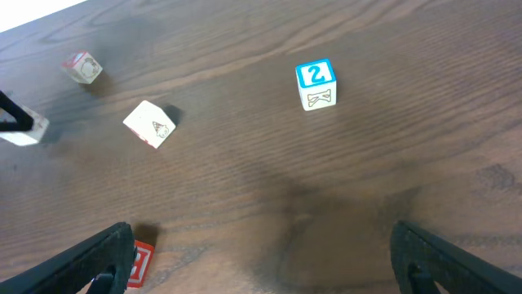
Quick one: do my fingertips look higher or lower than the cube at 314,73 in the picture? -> lower
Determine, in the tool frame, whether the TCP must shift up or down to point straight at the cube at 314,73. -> up
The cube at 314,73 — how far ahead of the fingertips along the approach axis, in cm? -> approx. 15.8 cm
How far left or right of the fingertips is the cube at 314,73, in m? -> right: 0.046 m
